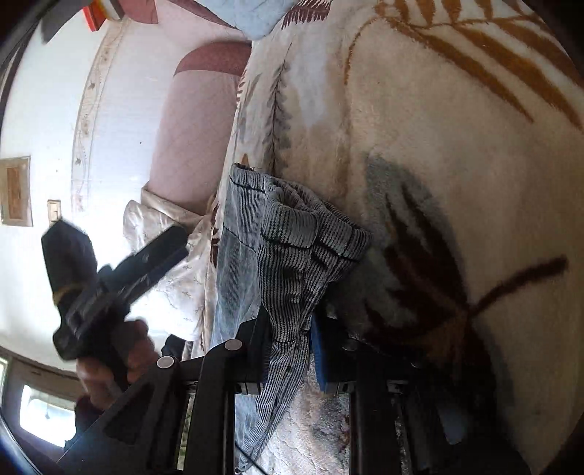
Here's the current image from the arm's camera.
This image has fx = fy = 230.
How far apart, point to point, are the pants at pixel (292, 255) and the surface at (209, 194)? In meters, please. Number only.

0.469

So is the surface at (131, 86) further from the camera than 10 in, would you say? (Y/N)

Y.

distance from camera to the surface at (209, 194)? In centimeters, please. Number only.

49.9

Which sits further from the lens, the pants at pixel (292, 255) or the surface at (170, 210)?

surface at (170, 210)

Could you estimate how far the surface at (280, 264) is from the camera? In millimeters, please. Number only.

90

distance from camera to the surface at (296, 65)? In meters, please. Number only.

0.154

